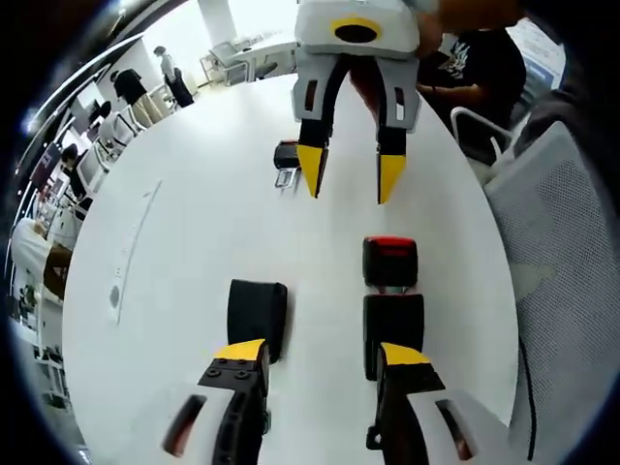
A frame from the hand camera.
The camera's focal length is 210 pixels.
Q1. Who's farther from the camera here, the surface at (x=306, y=331) or the surface at (x=264, y=344)?
A1. The surface at (x=306, y=331)

Q2. Estimate how far from the lens the surface at (x=161, y=157) is.
A2. 350 mm

Q3. Does the surface at (x=385, y=174) lie beyond 80 mm of the camera?
A3. Yes

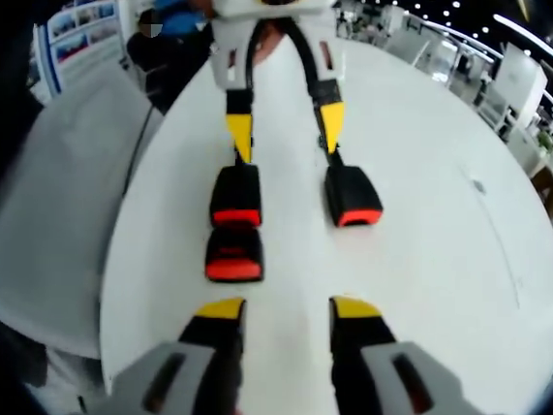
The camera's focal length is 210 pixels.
Q4. Who's farther from the camera here, the surface at (x=360, y=163) or the surface at (x=335, y=209)?
A4. The surface at (x=360, y=163)

Q5. Estimate how far from the lens the surface at (x=108, y=300) is.
A5. 152 mm

Q6. Does the surface at (x=203, y=114) lie beyond 200 mm of the camera?
A6. Yes

